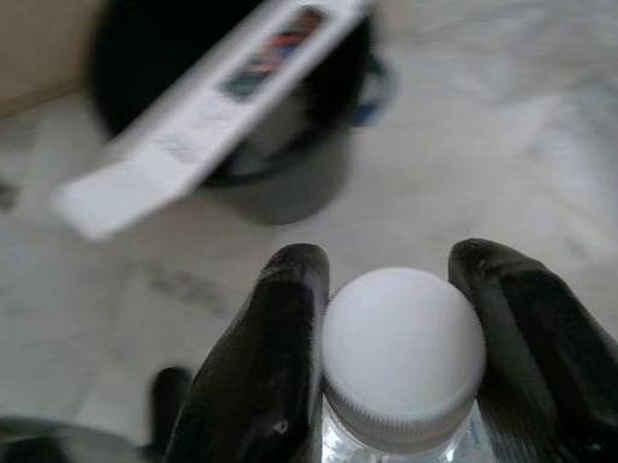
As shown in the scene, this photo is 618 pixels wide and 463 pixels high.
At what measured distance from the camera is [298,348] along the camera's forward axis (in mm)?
63

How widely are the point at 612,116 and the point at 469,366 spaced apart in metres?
0.841

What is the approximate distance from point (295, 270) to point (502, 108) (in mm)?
772

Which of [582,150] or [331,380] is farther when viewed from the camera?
[582,150]

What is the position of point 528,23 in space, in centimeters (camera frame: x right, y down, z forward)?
(36.0, -34.2, 77.7)

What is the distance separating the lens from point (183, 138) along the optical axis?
412mm

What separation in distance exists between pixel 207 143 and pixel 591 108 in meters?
0.647

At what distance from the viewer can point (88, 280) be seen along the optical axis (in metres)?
0.782

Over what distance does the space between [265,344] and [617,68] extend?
905 mm

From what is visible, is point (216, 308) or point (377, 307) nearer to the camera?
point (377, 307)

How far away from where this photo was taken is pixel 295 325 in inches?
2.64

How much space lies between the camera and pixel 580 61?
0.765m

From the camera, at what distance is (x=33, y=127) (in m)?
0.848

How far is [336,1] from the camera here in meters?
0.442

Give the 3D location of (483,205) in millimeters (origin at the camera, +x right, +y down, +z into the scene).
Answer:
(261, -39, 720)

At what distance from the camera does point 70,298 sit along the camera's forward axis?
78.3 cm
